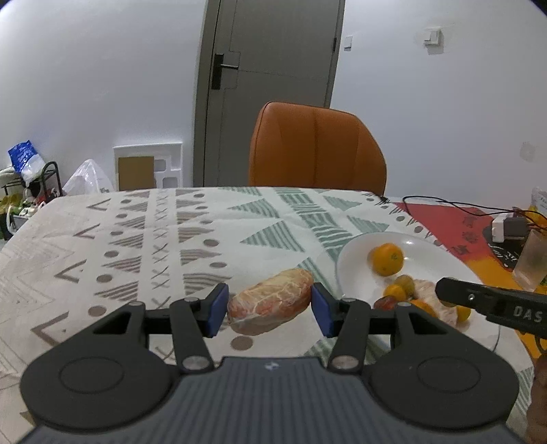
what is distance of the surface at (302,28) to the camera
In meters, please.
1.239 meters
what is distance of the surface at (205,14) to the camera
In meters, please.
1.053 meters
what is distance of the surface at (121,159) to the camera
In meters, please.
1.321 meters
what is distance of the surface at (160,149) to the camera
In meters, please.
1.402 meters
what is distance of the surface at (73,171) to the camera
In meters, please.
1.281 meters
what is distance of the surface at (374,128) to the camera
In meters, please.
1.187 meters
